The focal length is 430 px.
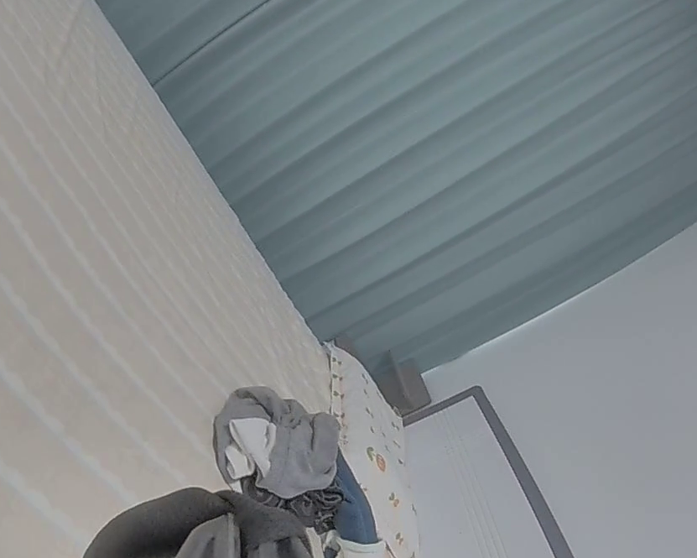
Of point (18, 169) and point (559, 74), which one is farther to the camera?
point (559, 74)

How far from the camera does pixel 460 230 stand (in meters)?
1.856

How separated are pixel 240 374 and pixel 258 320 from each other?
0.289 m

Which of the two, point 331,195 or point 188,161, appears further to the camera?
point 331,195

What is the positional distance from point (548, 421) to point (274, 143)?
1.426 m

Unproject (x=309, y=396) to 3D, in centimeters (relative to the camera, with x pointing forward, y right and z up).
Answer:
(115.9, -10.1, -31.9)

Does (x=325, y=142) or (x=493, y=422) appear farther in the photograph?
(x=325, y=142)

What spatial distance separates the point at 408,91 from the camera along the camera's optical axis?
1.668m

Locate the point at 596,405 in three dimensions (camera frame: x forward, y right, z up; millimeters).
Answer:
(1353, 831, -396)

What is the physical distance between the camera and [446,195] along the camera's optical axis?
1.806 m

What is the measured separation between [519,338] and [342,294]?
806mm

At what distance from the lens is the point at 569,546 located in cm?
96.7

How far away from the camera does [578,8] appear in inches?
63.20

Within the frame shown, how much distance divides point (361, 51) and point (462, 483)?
61.81 inches

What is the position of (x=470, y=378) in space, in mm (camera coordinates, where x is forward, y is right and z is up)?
(1837, 523, -413)

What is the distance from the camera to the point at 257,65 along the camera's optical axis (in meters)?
1.593

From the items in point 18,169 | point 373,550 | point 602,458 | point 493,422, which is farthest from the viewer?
point 493,422

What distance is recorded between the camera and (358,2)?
1552 millimetres

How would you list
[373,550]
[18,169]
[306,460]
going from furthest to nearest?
[373,550] > [306,460] > [18,169]

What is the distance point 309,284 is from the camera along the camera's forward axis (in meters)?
1.881

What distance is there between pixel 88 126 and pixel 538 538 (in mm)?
1433

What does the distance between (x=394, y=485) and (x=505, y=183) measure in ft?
4.184

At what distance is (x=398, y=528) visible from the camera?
110.4 cm
